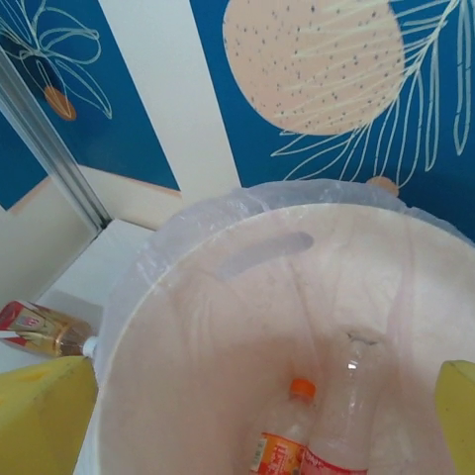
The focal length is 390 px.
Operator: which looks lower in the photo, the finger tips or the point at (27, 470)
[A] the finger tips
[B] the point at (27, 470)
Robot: B
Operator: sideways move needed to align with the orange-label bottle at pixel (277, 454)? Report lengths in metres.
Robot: Right 0.016 meters.
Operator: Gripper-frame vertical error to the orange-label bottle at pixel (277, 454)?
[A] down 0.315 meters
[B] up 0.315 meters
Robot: A
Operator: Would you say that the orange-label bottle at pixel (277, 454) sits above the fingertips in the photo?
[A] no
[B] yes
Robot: A
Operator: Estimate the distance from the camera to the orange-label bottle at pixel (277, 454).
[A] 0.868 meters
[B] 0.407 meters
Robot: B
